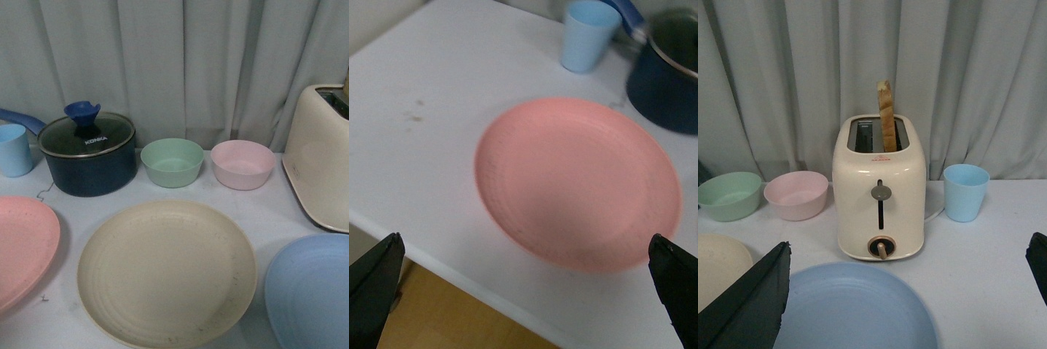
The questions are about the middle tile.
1. Compute the distance between the fingertips and the blue cup at x=589, y=34. Answer in inches.
about 16.1in
2. how far sideways is the pink plate at x=577, y=181 from the tool tip
Answer in inches.
right 3.7in
3. How far do I need to slide sideways to line up with the pot at x=685, y=77 in inches?
right 8.8in
